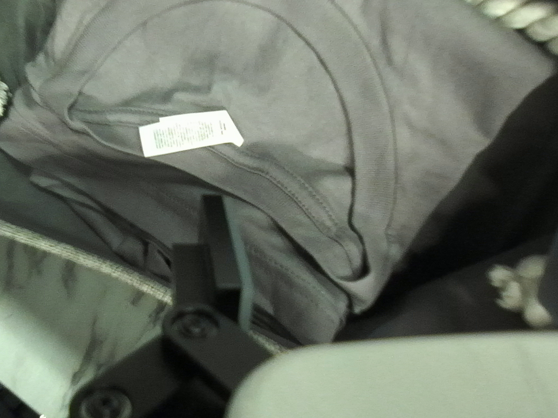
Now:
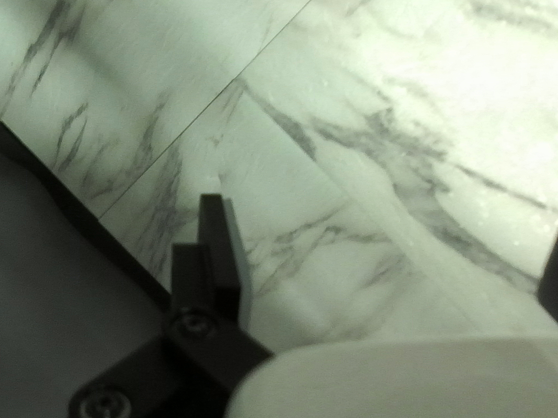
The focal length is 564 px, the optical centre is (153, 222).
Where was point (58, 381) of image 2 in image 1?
out of view
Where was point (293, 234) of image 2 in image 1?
out of view
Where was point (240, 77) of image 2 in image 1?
hidden
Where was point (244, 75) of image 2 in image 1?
hidden
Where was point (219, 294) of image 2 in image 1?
on the gripper
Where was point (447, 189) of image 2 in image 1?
out of view
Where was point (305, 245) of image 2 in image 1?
out of view
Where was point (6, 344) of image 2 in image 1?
out of view
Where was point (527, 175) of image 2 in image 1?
out of view
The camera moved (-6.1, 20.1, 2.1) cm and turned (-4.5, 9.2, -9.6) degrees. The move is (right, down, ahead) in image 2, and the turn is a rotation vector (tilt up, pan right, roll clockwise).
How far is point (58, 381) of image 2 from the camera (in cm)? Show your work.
In image 1: out of view, so can't triangulate
Depth by eye ≈ 36.4 cm
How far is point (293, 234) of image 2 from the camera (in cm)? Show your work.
In image 1: out of view, so can't triangulate
Depth by eye ≈ 40.2 cm
